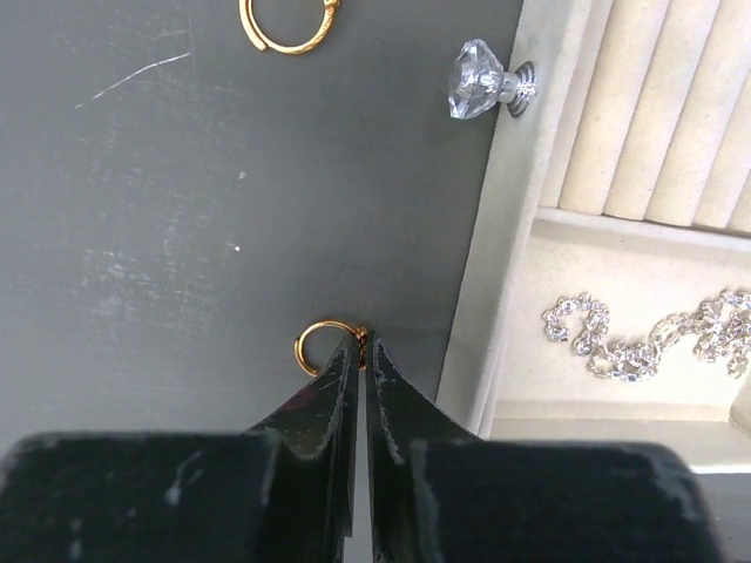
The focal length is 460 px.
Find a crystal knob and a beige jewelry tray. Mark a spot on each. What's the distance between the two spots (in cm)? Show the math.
Crystal knob: pixel (479, 80), depth ≈ 11.2 cm
Beige jewelry tray: pixel (502, 235), depth ≈ 12.4 cm
Difference across the image ≈ 3.8 cm
Depth difference = 12.4 - 11.2 = 1.2 cm
Distance = √(difference across the image² + depth difference²) = √(3.8² + 1.2²) = 4.0 cm
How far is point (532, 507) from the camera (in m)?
0.031
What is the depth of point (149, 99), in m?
0.117
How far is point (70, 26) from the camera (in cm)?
10.9
